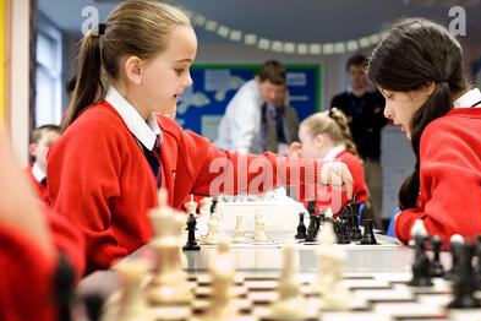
From this vantage point, how far off is the black chess piece located at <64, 302>?
Answer:
530 millimeters
So how far away from us is the white chess piece located at <168, 256> in this picture?
Answer:
671 millimeters
what depth is the white pawn located at <290, 293> at
Answer:
621 millimeters
Find the distance between point <26, 310> and the camera.
Answer:
546 millimeters
Of point <91, 194> and point <162, 284>, which is a longer way from the camera?
Answer:
Point <91, 194>
